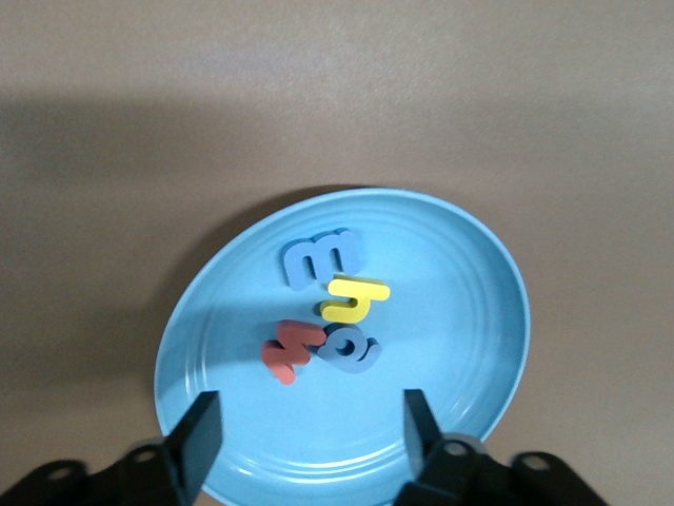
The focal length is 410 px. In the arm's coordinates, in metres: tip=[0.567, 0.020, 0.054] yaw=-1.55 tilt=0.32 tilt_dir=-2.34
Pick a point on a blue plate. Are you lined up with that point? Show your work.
Blue plate: at (317, 440)
Where the gripper would land: (296, 342)
Gap right in the image ~ 0.010 m
Gap up in the image ~ -0.070 m
Image right, in the arm's axes = (cos(yaw), sin(yaw)) = (cos(-1.55), sin(-1.55)) = (0.021, -1.000)
Image up, in the arm's axes = (-sin(yaw), cos(yaw)) = (1.000, 0.021)
Move = gap right * image right + gap up * image up = 0.010 * (0.021, -1.000) + (-0.070) * (1.000, 0.021) = (-0.070, -0.011) m
New position = tip + move = (0.567, 0.020) + (-0.070, -0.011) = (0.497, 0.009) m
Distance to move = sqrt((-0.070)**2 + (-0.011)**2) = 0.071 m
Lined up (within 0.02 m)? 0.071 >= 0.02, so no
